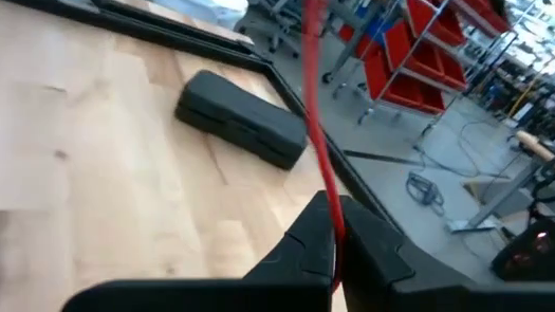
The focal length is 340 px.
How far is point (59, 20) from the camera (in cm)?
43.1
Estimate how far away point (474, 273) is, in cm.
204.7
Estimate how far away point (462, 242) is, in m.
2.277
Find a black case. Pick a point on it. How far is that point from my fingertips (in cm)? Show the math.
Where the fingertips would meet: pixel (336, 207), depth ≈ 10.9 cm
Black case: pixel (220, 109), depth ≈ 38.7 cm
Forward = object depth - fingertip depth = 38.7 - 10.9 = 27.8 cm
Right of the fingertips ≈ -10.4 cm
Down from the fingertips ≈ -6.3 cm
Straight-line distance = √(forward² + right² + down²) = √(27.8² + (-10.4)² + (-6.3)²) = 30.3 cm
